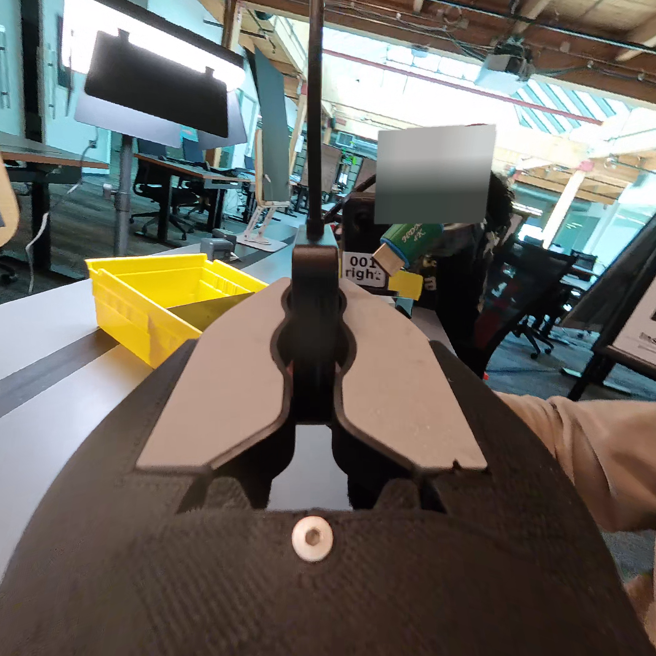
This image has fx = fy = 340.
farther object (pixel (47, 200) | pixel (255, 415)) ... Pixel (47, 200).
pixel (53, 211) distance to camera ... 124.2 inches.
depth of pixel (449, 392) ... 3.2 inches.
